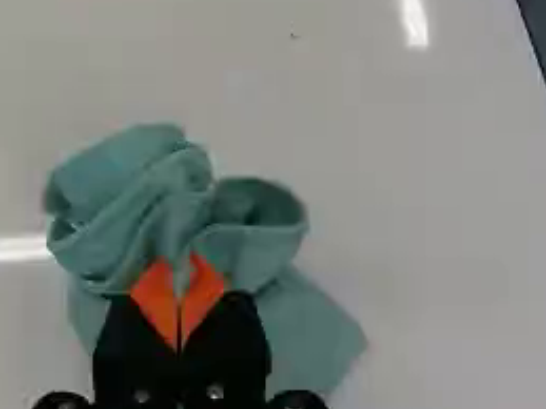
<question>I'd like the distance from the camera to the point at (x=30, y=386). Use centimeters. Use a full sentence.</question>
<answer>Measured from the camera, the point at (x=30, y=386) is 27.6 centimeters away.</answer>
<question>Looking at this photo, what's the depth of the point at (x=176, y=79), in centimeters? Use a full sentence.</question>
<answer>Along the camera's viewing axis, the point at (x=176, y=79) is 34.3 centimeters out.</answer>
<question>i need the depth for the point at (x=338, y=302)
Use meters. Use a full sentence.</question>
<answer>The point at (x=338, y=302) sits 0.319 meters from the camera.</answer>
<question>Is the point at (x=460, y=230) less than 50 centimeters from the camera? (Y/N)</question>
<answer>Y</answer>
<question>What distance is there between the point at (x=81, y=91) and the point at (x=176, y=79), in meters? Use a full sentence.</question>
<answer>The direct distance between the point at (x=81, y=91) and the point at (x=176, y=79) works out to 0.067 meters.</answer>
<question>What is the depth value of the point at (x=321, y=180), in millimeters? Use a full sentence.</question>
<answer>The range from the camera to the point at (x=321, y=180) is 339 millimeters.</answer>
